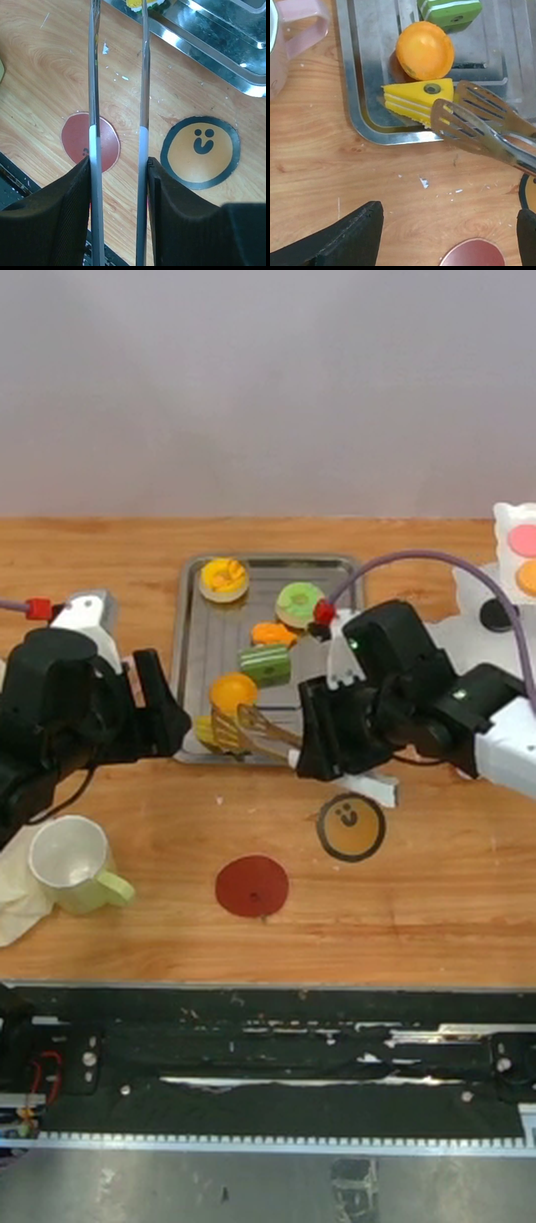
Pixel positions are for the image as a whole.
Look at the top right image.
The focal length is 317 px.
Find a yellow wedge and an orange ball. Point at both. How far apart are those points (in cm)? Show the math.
Yellow wedge: at (417, 98), depth ≈ 31.1 cm
Orange ball: at (425, 49), depth ≈ 32.6 cm
Gap across the image ≈ 5.5 cm
Depth gap = 32.6 - 31.1 = 1.5 cm
Total distance = √(gap across the image² + depth gap²) = √(5.5² + 1.5²) = 5.7 cm
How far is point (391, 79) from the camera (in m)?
0.345
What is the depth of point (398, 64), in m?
0.350
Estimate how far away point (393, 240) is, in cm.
33.7
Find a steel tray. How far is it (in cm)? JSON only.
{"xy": [515, 61], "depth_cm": 40.2}
